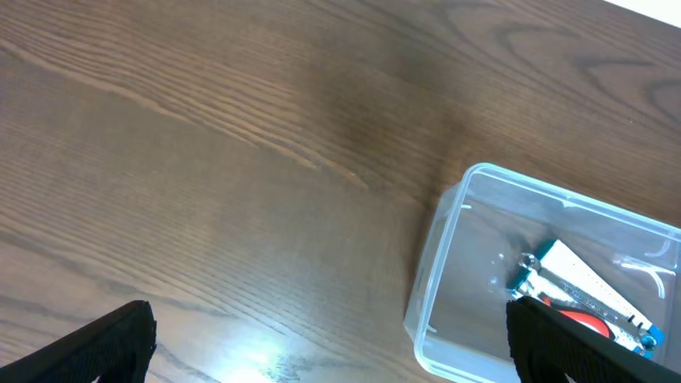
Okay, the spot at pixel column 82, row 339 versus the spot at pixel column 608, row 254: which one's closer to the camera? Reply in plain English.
Pretty sure it's the spot at pixel column 82, row 339.

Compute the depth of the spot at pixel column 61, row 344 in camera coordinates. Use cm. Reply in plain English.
Estimated at 6.8 cm.

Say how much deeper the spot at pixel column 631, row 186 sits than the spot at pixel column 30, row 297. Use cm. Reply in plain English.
About 6.2 cm.

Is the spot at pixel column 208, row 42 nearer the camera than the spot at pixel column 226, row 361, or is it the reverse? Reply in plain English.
Looks like the spot at pixel column 226, row 361.

